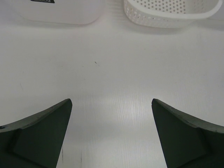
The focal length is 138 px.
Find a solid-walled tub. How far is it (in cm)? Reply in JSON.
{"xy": [63, 14], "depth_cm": 30.7}
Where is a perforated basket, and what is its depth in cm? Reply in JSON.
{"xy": [168, 17], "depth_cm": 29.3}
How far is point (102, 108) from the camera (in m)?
0.331
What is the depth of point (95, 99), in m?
0.333
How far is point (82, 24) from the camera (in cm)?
35.9
